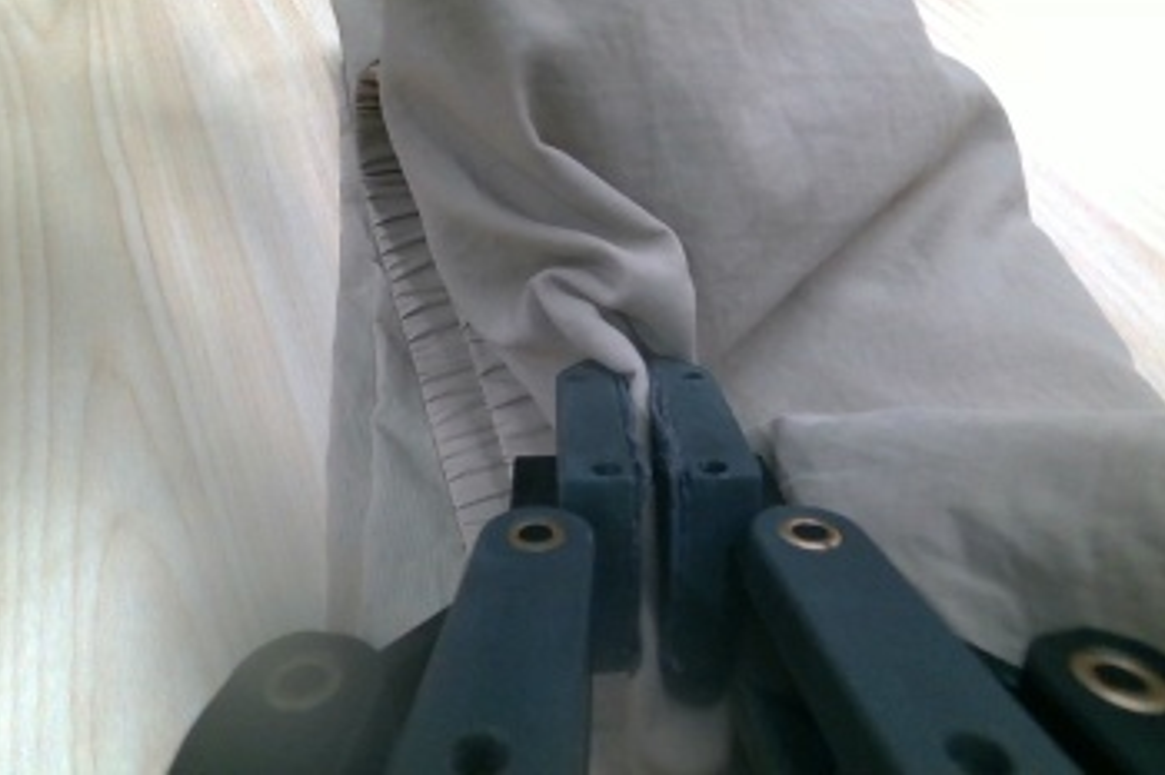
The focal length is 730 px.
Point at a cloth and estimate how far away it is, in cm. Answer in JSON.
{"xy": [677, 167], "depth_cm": 12.9}
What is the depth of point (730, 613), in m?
0.08
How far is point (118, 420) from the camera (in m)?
0.15
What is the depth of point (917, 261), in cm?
16.0
